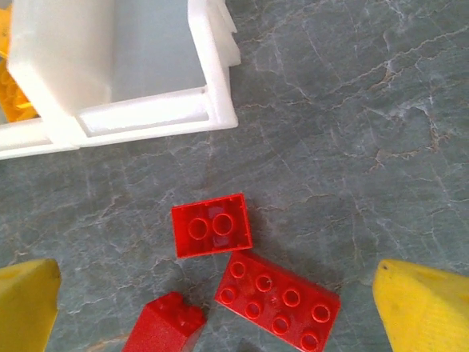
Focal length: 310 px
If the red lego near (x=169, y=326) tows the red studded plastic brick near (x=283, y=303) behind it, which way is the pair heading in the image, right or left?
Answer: Left.
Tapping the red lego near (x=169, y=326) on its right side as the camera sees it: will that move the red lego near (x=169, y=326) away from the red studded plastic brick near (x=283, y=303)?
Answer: Yes.
